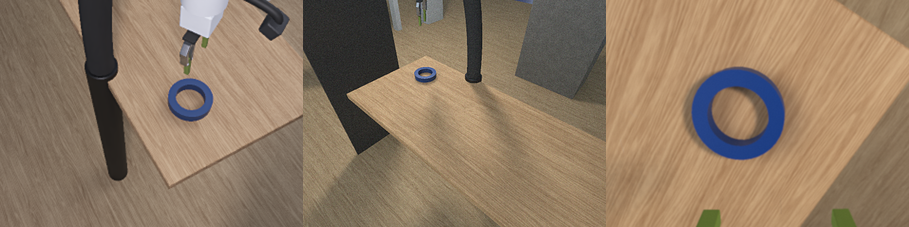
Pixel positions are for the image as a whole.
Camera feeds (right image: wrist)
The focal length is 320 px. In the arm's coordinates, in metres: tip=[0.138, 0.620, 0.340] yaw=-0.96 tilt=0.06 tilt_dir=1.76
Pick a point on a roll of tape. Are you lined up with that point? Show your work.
Roll of tape: pixel (724, 140)
Spot straight below the gripper: (786, 104)
Offset right in the picture ≈ -0.079 m
Offset up in the picture ≈ -0.043 m
Picture right, in the arm's axes = (cos(yaw), sin(yaw)) = (cos(-0.96), sin(-0.96)) = (0.574, -0.819)
Picture up, in the arm's axes = (-sin(yaw), cos(yaw)) = (0.819, 0.574)
Move = offset right × picture right + offset up × picture up = -0.079 × (0.574, -0.819) + (-0.043) × (0.819, 0.574) = (-0.081, 0.040) m
Goal = tip + move = (0.138, 0.620) + (-0.081, 0.040) = (0.057, 0.660) m
Distance to move = √((-0.081)² + 0.040²) = 0.090 m
Lined up (within 0.02 m)? 0.090 ≥ 0.02, so no
